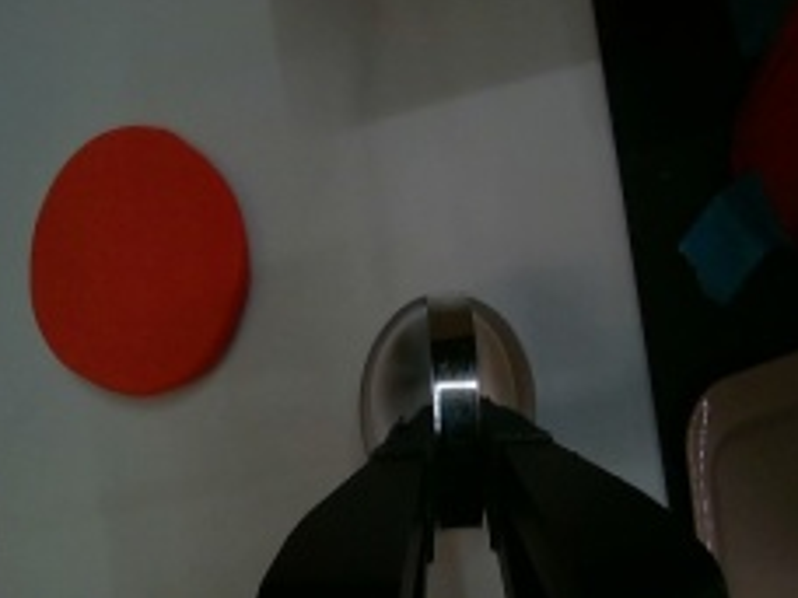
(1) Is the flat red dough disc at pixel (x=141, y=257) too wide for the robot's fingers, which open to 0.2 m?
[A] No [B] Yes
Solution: [A]
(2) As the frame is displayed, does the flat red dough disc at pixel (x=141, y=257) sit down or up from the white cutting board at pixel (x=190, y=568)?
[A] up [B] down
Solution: [A]
